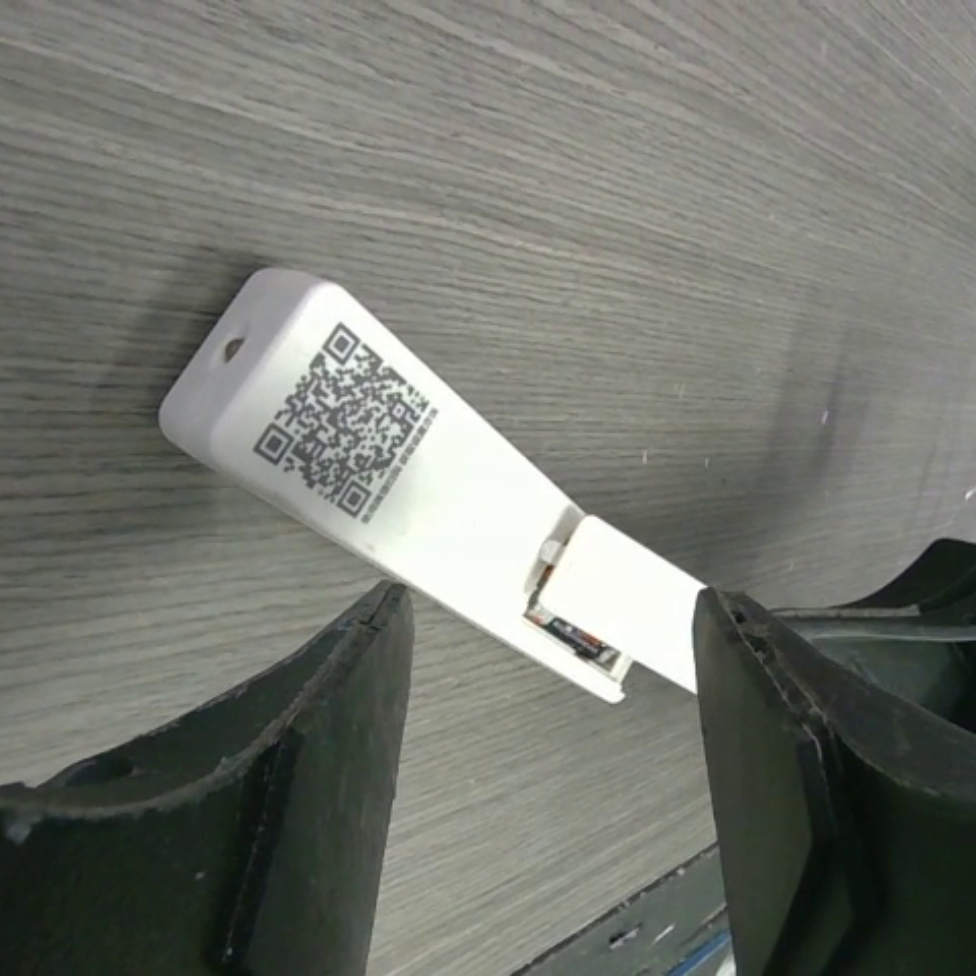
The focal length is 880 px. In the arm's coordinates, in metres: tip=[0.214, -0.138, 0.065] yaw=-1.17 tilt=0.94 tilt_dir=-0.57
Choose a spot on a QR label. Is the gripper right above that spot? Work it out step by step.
QR label: pixel (340, 438)
Where the gripper would land: (428, 537)
Error right in the picture ≈ -0.018 m
Error up in the picture ≈ 0.025 m
Picture right, in the arm's axes = (cos(yaw), sin(yaw)) = (cos(-1.17), sin(-1.17)) = (0.390, -0.921)
Picture up, in the arm's axes = (-sin(yaw), cos(yaw)) = (0.921, 0.390)
Move = error right * picture right + error up * picture up = -0.018 * (0.390, -0.921) + 0.025 * (0.921, 0.390) = (0.016, 0.026) m
Goal = tip + move = (0.214, -0.138) + (0.016, 0.026) = (0.230, -0.112) m
Distance to move = sqrt(0.016^2 + 0.026^2) = 0.031 m
Lined up (within 0.02 m)? 0.031 >= 0.02, so no
